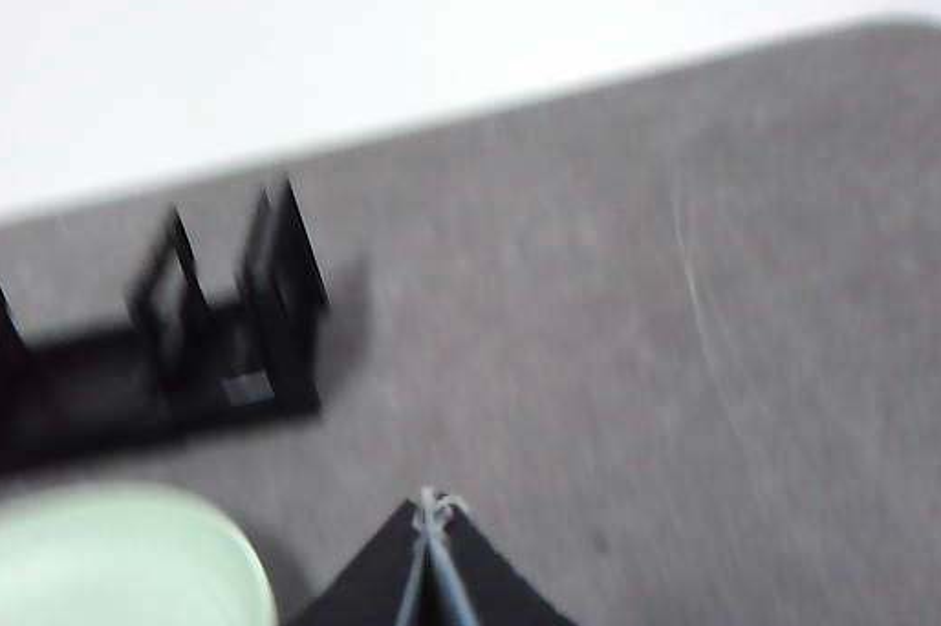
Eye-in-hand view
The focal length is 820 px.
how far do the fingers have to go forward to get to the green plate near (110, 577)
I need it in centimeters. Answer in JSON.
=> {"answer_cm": 17.1}
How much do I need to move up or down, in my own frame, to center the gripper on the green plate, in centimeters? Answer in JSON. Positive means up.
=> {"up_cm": -13.5}
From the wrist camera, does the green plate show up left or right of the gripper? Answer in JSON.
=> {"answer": "left"}
